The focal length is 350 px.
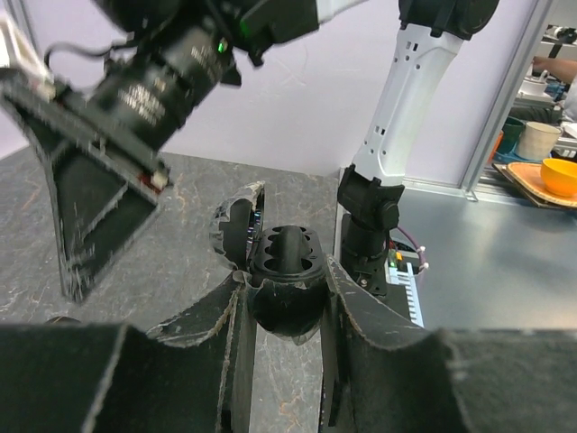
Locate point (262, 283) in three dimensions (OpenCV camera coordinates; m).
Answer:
(-0.010, 0.021, 0.112)

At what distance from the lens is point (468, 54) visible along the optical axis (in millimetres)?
670

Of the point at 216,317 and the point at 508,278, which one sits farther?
the point at 508,278

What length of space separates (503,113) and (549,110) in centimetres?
82.9

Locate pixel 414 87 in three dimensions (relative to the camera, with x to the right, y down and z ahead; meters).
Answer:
(0.146, -0.157, 0.425)

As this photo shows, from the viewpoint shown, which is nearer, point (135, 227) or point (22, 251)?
point (135, 227)

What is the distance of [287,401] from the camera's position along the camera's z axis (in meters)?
0.38

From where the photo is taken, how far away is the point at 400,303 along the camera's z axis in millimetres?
504

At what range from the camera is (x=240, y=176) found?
2.528 feet

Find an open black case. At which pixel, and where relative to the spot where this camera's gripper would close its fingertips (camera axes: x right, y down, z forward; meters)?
[287, 257], offset (-0.001, -0.004, -0.019)

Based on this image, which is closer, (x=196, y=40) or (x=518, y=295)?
(x=196, y=40)

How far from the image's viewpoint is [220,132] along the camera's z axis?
0.83 meters

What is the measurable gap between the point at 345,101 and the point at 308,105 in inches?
3.16

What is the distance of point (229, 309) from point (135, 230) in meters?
0.15

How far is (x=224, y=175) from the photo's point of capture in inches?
30.22

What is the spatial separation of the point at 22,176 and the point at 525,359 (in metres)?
0.86

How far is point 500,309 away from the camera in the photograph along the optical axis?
0.52 meters

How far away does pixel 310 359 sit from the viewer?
6.5cm
